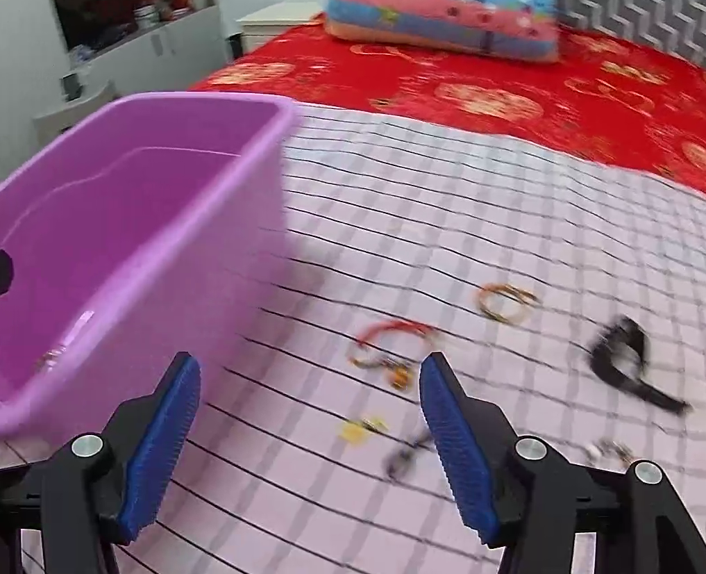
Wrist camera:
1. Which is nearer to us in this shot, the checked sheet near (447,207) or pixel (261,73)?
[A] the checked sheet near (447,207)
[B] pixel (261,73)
A
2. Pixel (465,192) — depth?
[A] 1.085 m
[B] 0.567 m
B
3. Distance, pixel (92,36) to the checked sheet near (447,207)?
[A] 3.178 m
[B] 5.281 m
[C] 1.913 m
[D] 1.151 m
C
